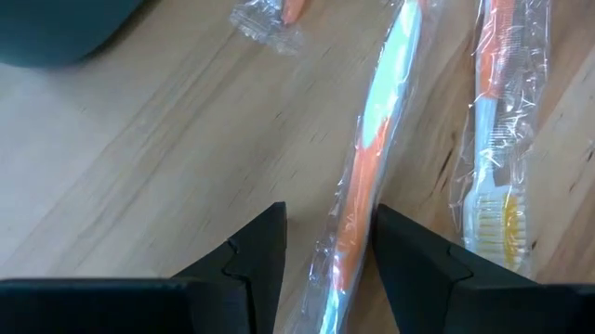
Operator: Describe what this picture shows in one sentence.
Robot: A black two-fingered gripper is positioned around a plastic-wrapped orange and light blue item on a wooden surface, with a wrapped toothbrush lying to the right.
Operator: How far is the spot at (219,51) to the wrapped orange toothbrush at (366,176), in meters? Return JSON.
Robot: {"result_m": 0.080}
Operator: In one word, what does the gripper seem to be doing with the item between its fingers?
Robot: Grasping
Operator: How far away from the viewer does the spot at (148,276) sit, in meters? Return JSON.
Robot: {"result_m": 0.109}
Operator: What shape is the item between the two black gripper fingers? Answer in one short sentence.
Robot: It is long and thin.
